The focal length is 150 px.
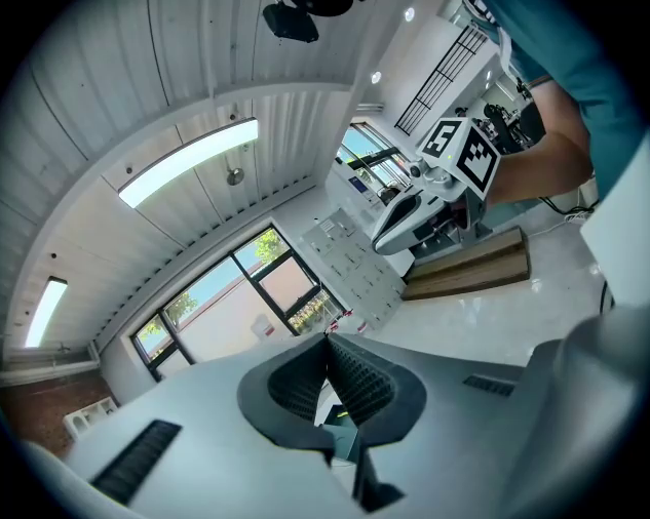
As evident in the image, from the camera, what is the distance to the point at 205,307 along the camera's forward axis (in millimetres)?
3423

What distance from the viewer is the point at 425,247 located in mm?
4177

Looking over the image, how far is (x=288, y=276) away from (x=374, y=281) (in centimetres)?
235.3

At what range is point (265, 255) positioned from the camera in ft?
14.21

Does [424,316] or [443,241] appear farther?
[443,241]

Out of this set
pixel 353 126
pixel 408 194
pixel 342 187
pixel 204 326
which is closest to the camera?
pixel 408 194

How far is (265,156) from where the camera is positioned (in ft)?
9.34

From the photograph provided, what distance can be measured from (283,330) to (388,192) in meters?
5.97

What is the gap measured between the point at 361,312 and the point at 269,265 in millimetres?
2766

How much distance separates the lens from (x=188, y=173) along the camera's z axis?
5.921 feet

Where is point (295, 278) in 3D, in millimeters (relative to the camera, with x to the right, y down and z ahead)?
(-857, 549, 4397)

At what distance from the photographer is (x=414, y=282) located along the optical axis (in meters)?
3.65

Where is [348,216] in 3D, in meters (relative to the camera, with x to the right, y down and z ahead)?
(0.623, -1.125, 3.980)

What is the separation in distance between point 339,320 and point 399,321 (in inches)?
53.74

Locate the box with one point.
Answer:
(341, 418)

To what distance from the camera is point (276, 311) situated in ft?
12.46

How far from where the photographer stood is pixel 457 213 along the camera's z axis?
0.21 m

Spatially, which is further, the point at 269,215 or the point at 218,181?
the point at 269,215
